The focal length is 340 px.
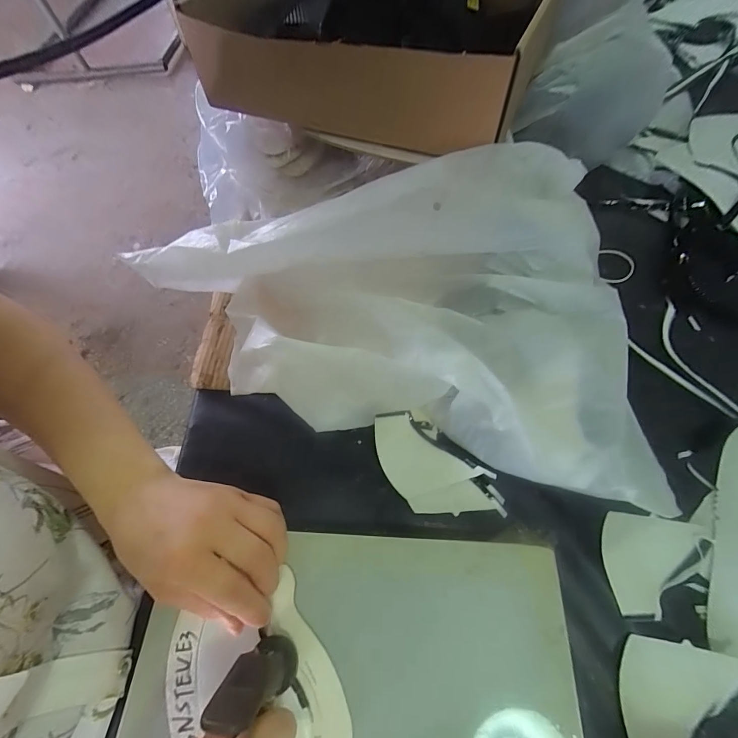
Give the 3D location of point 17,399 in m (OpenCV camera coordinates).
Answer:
(-0.254, 0.022, 0.248)

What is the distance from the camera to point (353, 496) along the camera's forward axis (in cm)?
29.3

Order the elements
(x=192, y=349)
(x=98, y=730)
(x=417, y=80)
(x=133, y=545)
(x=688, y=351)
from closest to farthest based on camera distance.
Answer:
(x=133, y=545) → (x=98, y=730) → (x=417, y=80) → (x=688, y=351) → (x=192, y=349)

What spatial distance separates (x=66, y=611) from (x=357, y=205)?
358 mm

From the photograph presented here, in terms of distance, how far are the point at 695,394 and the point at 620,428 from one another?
146 mm

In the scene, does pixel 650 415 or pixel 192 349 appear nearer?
pixel 650 415

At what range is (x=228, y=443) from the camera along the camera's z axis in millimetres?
318

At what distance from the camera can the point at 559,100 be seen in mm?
358

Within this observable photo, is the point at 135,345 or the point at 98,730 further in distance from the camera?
the point at 135,345

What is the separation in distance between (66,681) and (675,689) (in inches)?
15.26

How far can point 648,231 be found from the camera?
414 mm

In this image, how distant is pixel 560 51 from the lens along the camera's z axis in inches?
15.09

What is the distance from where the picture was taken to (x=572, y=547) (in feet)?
0.888

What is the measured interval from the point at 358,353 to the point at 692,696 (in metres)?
0.313

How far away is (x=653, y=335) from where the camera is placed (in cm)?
34.9

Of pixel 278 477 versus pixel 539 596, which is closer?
pixel 539 596

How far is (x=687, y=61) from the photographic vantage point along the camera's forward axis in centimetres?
55.8

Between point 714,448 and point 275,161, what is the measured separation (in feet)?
1.768

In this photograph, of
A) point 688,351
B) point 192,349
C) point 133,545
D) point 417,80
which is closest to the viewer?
point 133,545

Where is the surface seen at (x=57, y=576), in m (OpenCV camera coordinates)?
(-0.196, 0.130, 0.216)

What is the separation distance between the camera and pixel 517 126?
38.6 centimetres

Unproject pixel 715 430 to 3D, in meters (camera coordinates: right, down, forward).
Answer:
(0.303, 0.054, 0.301)

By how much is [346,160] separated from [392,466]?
0.351 metres
